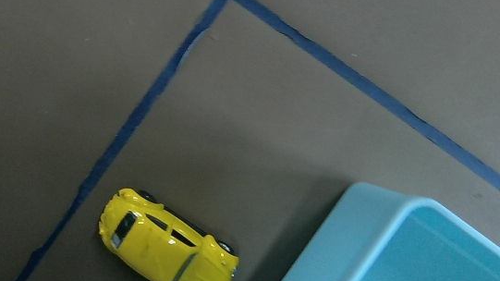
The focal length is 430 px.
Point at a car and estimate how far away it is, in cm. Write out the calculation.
Position in the image: (162, 246)
Opposite edges: (146, 277), (184, 219)
Apparent size = √((184 − 146)² + (277 − 219)²) = 69 px
Actual size ≈ 4.8 cm
Distance from the camera = focal length × actual size / apparent size = 430 × 4.8 / 69 = 29.9 cm
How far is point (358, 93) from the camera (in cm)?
32.6
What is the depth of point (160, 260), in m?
0.295
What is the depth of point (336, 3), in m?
0.324
